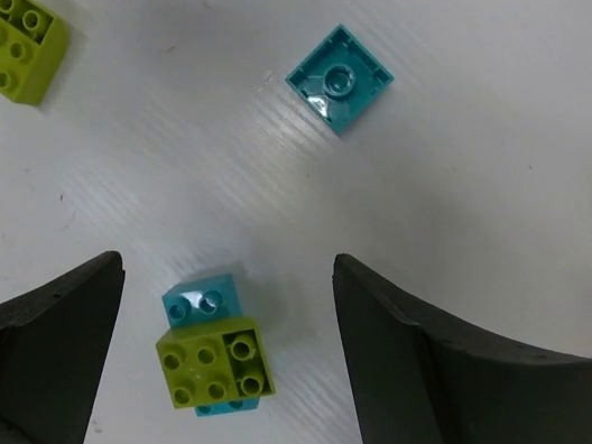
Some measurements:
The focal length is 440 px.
> If the green brick @ 214,363 drifted to the right in the image and the yellow-green lego @ 17,57 didn't move, would the two get closer horizontally?
No
> Working up from the photo's lower edge, would the yellow-green lego @ 17,57 be met sooner than the green brick @ 214,363?
No
> Which side of the yellow-green lego @ 17,57 would you tap to send it away from the middle of the picture, right or left?
Right
